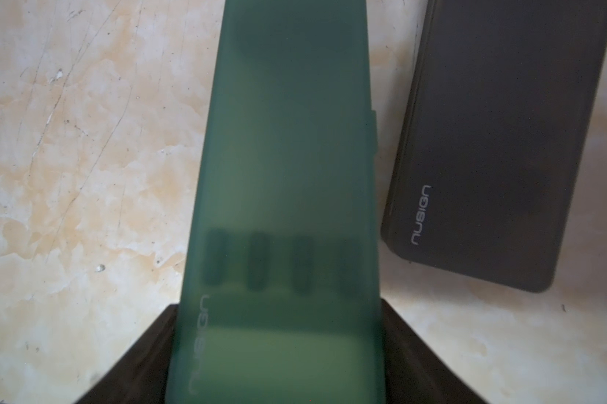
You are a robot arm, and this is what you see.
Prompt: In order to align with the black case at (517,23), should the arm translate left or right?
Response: right

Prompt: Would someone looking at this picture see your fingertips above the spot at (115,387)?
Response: yes

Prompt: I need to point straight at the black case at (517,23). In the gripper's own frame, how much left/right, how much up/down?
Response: right: 0.112 m and up: 0.098 m

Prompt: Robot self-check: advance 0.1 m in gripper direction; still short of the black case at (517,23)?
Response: no

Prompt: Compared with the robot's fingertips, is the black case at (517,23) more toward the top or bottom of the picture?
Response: top

